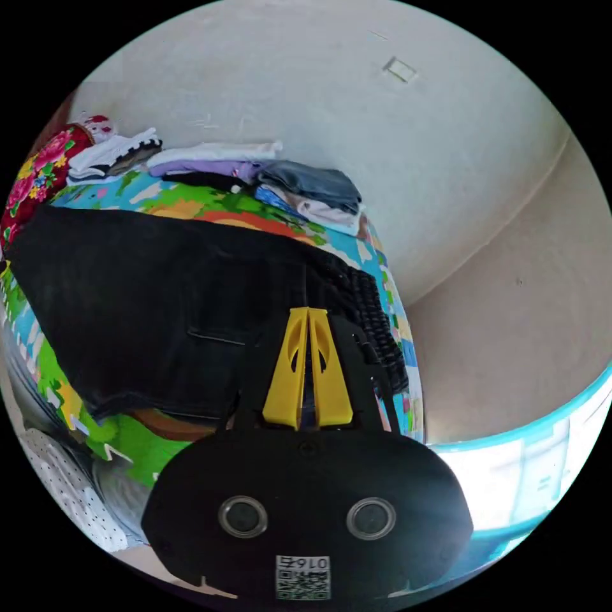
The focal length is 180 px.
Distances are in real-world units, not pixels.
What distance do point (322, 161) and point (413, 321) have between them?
4.327 feet

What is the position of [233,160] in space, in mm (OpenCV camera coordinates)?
(-214, -429, 382)

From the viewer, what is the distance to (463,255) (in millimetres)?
908

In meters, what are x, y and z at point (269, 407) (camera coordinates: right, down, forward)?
(-0.015, 0.036, 0.061)

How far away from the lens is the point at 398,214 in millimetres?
772

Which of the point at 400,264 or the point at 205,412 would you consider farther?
the point at 400,264

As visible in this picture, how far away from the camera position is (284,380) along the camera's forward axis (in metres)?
0.07

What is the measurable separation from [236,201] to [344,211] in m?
0.32

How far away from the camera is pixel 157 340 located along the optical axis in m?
0.17

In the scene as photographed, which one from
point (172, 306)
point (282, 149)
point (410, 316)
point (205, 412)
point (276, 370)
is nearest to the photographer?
point (276, 370)

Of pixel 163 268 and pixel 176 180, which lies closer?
pixel 163 268

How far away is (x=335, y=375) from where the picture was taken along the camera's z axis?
2.91 inches

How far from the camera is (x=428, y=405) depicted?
1.01m

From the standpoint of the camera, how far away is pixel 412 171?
57.7cm

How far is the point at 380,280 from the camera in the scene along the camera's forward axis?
1.565 ft

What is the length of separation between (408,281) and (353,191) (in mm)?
951

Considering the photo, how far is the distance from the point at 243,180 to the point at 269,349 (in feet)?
1.81

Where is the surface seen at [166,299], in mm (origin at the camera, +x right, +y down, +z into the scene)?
(-186, -15, 192)

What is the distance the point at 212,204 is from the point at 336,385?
511 mm

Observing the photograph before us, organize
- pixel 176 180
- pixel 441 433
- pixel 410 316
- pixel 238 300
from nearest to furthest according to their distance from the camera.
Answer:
pixel 238 300, pixel 176 180, pixel 441 433, pixel 410 316

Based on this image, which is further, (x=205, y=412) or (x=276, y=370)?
(x=205, y=412)

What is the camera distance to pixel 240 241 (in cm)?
29.7

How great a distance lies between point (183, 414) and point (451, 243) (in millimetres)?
1356
